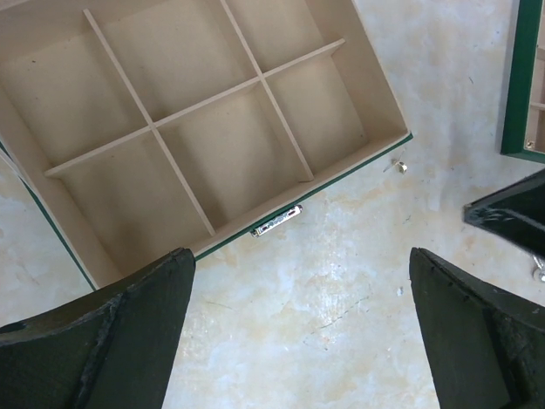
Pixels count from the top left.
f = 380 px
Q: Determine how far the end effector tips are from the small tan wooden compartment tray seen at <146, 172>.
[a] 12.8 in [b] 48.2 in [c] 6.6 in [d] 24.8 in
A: c
